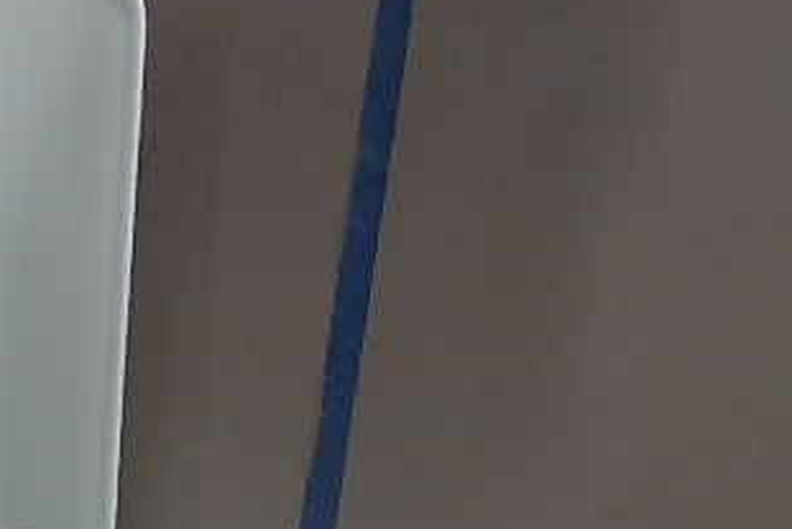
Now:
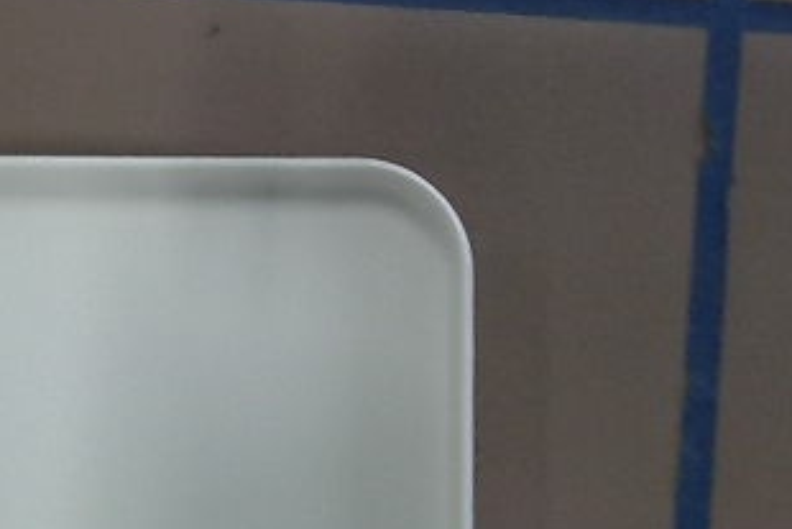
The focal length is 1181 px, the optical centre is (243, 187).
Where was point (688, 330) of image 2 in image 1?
[364, 104]
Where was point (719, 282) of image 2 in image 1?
[398, 55]
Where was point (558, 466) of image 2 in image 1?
[226, 237]
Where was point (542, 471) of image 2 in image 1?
[210, 242]
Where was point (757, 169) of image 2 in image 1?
out of view
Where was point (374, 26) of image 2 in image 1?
out of view
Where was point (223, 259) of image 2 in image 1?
out of view
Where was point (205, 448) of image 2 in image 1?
out of view
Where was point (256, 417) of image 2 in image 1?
out of view
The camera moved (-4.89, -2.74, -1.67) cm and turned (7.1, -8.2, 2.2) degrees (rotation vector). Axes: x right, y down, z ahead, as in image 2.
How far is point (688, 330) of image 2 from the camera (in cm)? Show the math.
Match in image 1: (364, 104)
Lens distortion: small
Corrected for the turn = (364, 104) rotated by (-7.1, 8.2, -2.2) degrees = (538, 243)
Disparity in x = 538 - 688 = -150 px
Pixels from centre = 538 - 243 = 295 px
Depth = (focal length * move right - pixels from centre * move ahead) / disparity = (1181 * (-4.89) - 295 * (-1.67)) / (-150) = (-5775.09 - (-492.65)) / (-150) = -5282.44 / (-150) = 35.2 cm
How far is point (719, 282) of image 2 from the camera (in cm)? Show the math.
Match in image 1: (398, 55)
Lens distortion: small
Corrected for the turn = (398, 55) rotated by (-7.1, 8.2, -2.2) degrees = (570, 191)
Disparity in x = 570 - 719 = -149 px
Pixels from centre = 570 - 243 = 327 px
Depth = (focal length * move right - pixels from centre * move ahead) / disparity = (1181 * (-4.89) - 327 * (-1.67)) / (-149) = (-5775.09 - (-546.09)) / (-149) = -5229 / (-149) = 35.1 cm
